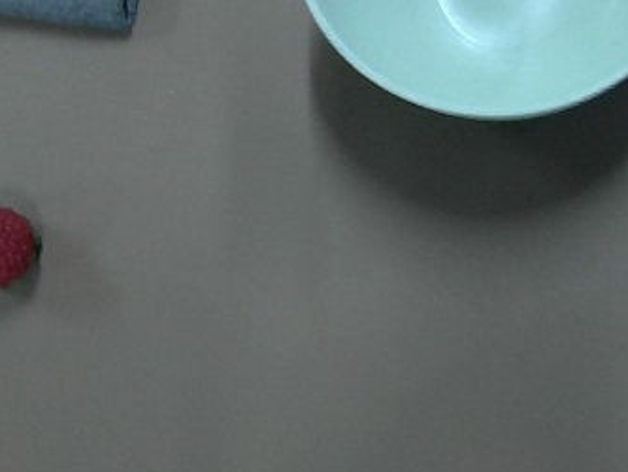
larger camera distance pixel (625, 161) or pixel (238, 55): Pixel (238, 55).
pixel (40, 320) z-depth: 35.5 cm.
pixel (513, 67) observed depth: 30.4 cm.
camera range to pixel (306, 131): 33.4 cm.
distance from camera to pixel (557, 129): 30.8 cm.
